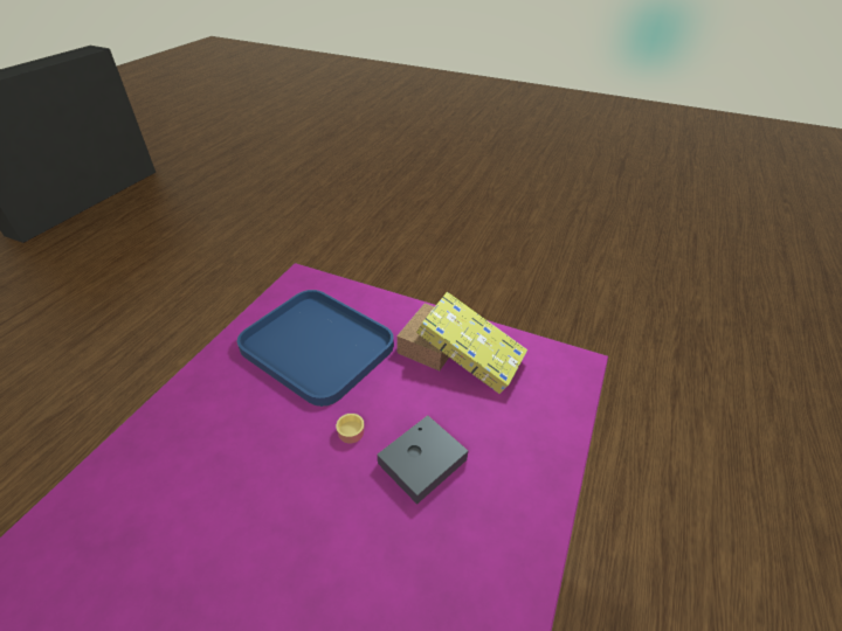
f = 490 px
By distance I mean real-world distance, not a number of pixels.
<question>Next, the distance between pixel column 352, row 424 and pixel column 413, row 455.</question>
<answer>125 mm</answer>
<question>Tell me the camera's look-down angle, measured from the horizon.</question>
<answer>42 degrees</answer>
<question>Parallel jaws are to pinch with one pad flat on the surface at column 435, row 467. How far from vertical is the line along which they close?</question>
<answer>1 degree</answer>
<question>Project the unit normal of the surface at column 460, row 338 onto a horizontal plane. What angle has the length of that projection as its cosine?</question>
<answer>68 degrees</answer>
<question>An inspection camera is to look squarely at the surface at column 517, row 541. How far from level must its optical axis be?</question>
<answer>90 degrees</answer>
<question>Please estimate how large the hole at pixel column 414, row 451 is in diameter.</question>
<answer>22 mm</answer>
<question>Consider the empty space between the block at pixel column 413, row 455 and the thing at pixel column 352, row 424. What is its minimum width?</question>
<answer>53 mm</answer>
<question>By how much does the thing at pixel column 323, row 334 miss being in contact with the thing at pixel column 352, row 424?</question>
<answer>47 mm</answer>
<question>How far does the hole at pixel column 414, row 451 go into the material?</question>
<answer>7 mm</answer>
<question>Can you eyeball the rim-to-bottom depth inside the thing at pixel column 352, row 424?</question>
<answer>16 mm</answer>
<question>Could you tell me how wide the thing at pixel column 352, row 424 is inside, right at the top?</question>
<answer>40 mm</answer>
